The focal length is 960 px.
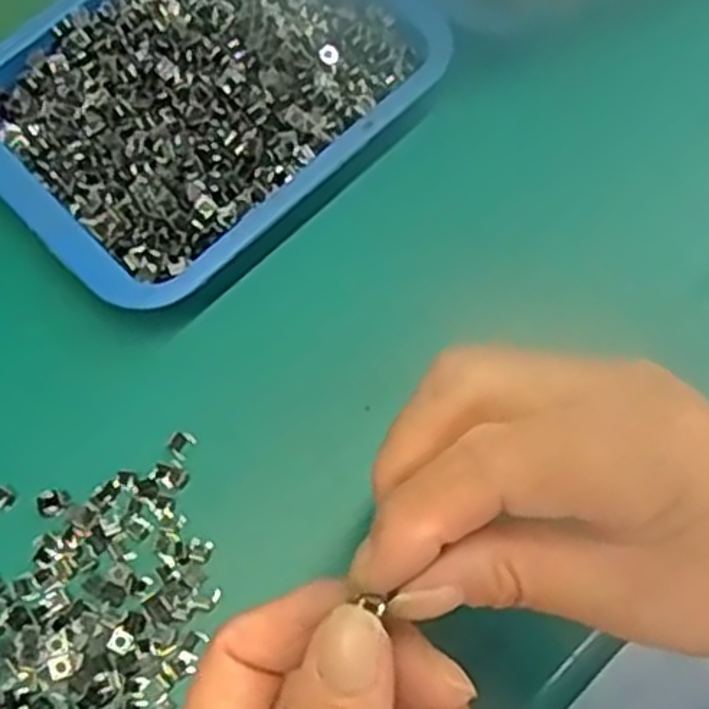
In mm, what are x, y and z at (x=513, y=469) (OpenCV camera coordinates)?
(33, 24, 200)

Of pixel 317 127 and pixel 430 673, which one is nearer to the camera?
pixel 430 673

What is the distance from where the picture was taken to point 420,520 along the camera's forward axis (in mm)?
204

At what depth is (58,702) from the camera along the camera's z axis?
28.5 cm

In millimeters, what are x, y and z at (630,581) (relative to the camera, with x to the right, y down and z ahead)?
(62, 51, 214)

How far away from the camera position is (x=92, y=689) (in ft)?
0.94

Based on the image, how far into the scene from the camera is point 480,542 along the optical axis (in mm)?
214

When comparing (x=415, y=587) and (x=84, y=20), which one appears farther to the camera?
(x=84, y=20)

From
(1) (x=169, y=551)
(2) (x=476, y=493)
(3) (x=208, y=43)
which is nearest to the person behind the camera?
(2) (x=476, y=493)

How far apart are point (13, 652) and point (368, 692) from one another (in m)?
0.14

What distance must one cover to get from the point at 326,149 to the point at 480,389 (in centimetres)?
14.8

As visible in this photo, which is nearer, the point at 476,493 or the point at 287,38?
the point at 476,493

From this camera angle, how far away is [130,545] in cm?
30.4

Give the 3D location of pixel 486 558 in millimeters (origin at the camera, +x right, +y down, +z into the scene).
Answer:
(30, 46, 214)

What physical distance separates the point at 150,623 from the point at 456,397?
0.14 m

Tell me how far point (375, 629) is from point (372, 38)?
8.59 inches

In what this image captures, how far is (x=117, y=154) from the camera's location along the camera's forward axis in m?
0.32

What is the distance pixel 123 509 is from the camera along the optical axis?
0.31 m

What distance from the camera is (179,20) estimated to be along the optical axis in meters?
0.34

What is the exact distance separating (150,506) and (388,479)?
0.12 m

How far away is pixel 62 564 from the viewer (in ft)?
0.98

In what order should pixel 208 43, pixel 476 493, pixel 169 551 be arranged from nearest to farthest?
pixel 476 493 < pixel 169 551 < pixel 208 43

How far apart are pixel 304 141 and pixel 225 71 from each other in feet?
0.12
